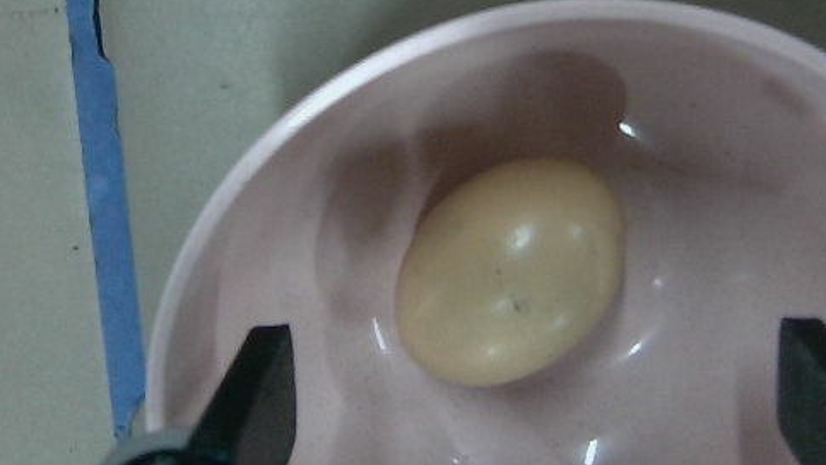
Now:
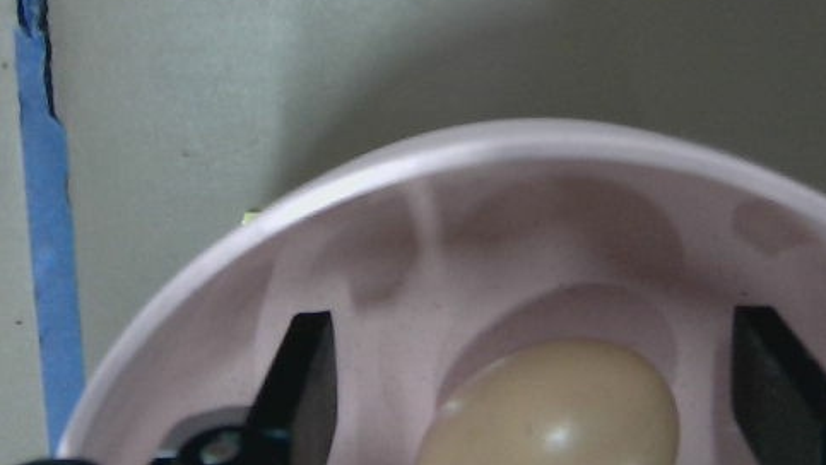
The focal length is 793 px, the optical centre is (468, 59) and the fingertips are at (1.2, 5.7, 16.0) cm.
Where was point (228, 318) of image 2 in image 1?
[265, 228]
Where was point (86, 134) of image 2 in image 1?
[132, 70]
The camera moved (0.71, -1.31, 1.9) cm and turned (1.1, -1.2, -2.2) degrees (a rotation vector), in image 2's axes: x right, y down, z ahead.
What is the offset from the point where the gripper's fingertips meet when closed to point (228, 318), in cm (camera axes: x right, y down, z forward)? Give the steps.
Match in image 1: (265, 228)
Lens distortion: small
Corrected for the turn = (265, 228) rotated by (-1.1, 1.2, 2.2) degrees = (275, 235)
Shift in y = 235 - 318 = -83 px
Pixels from centre = 235 - 59 = 176 px
Depth = (focal length * move down - pixels from centre * move ahead) / shift = (793 * (-1.31) - 176 * 1.9) / (-83) = (-1038.83 - 334.4) / (-83) = -1373.23 / (-83) = 16.5 cm
Right of the camera = (x - centre x) * depth / focal length = (228 - 468) * 16.5 / 793 = -5.0 cm
Down from the camera = (y - centre y) * depth / focal length = (318 - 59) * 16.5 / 793 = 5.4 cm
Offset = (right, down, depth) - fingertips = (-5.0, 5.4, 16.5) - (1.2, 5.7, 16.0) = (-6.2, -0.3, 0.5) cm
Between the fingers? no
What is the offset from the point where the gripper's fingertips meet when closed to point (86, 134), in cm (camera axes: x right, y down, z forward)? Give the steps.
Match in image 1: (132, 70)
Lens distortion: small
Corrected for the turn = (132, 70) rotated by (-1.1, 1.2, 2.2) degrees = (151, 73)
Shift in x = 151 - 86 = 65 px
Pixels from centre = 151 - 468 = -317 px
Depth = (focal length * move right - pixels from centre * move ahead) / shift = (793 * 0.71 - (-317) * 1.9) / 65 = (563.03 - (-602.3)) / 65 = 1165.33 / 65 = 17.9 cm
Right of the camera = (x - centre x) * depth / focal length = (86 - 468) * 17.9 / 793 = -8.6 cm
Down from the camera = (y - centre y) * depth / focal length = (134 - 59) * 17.9 / 793 = 1.7 cm
Offset = (right, down, depth) - fingertips = (-8.6, 1.7, 17.9) - (1.2, 5.7, 16.0) = (-9.8, -4.0, 1.9) cm
Between the fingers? no
